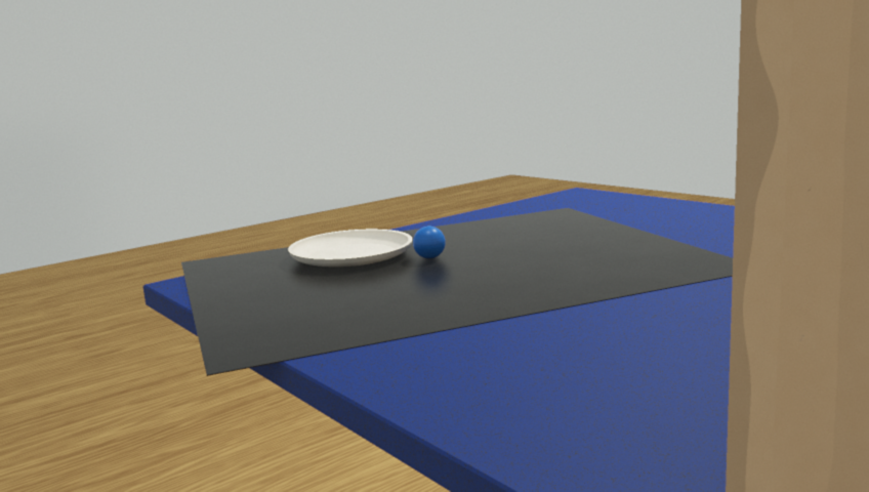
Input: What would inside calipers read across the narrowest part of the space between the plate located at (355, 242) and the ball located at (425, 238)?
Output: 1cm
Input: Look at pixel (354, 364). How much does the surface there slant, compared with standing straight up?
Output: 90 deg
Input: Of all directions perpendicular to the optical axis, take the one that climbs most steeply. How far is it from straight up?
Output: 14 deg
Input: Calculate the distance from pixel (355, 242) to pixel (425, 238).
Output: 16cm
